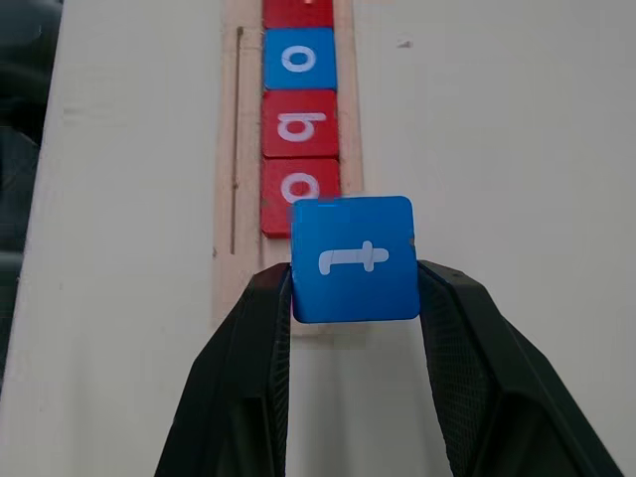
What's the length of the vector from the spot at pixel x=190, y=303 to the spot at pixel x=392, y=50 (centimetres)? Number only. 14.1
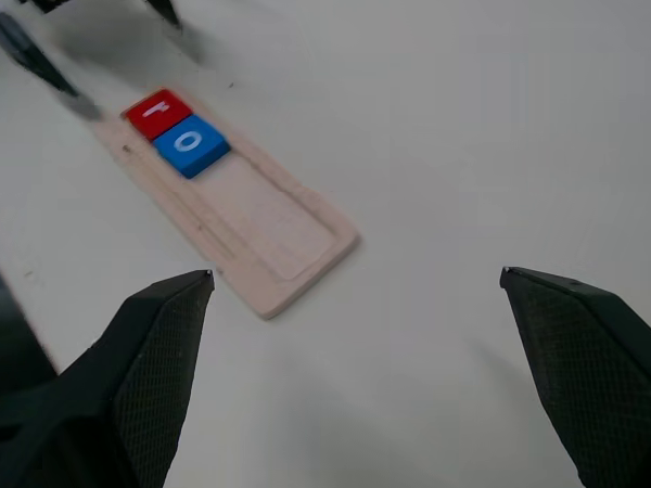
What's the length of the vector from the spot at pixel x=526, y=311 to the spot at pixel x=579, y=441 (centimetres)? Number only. 2.8
